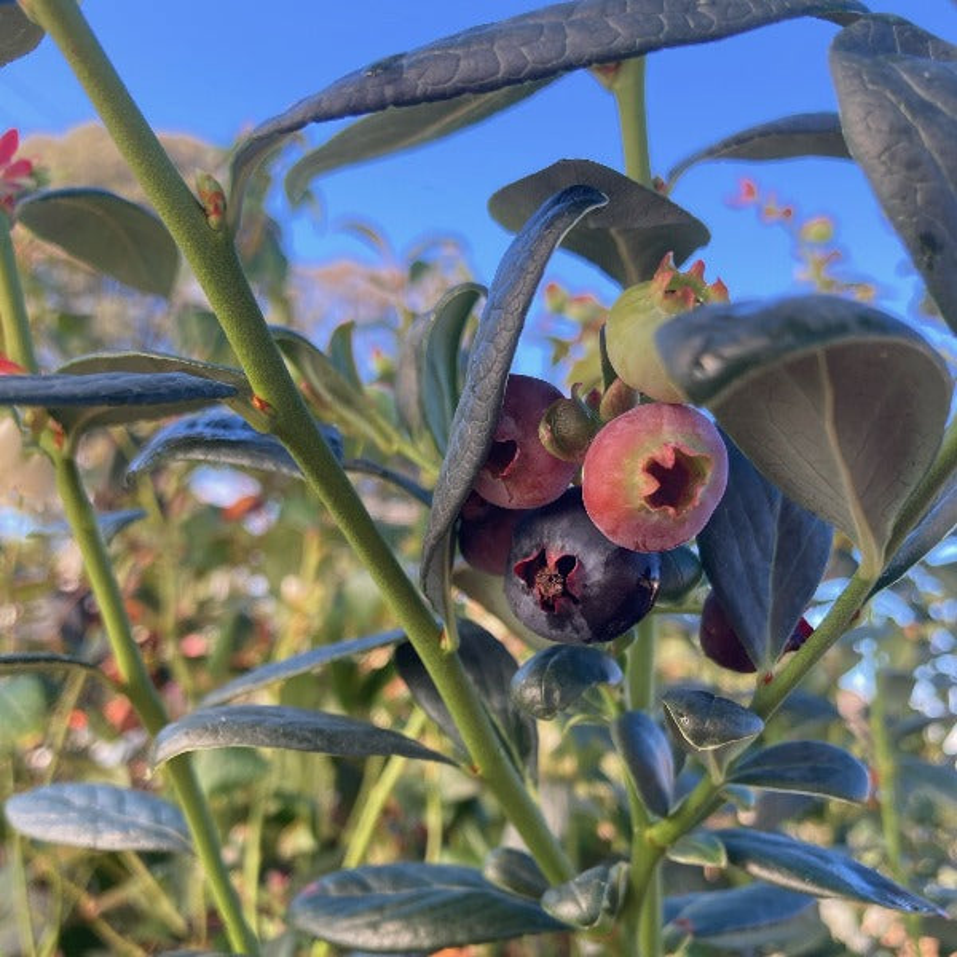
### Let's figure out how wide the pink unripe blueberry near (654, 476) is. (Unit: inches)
0.5 in

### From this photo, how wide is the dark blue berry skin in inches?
0.6 in

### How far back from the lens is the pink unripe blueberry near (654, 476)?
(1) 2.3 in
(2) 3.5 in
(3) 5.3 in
(3) 5.3 in

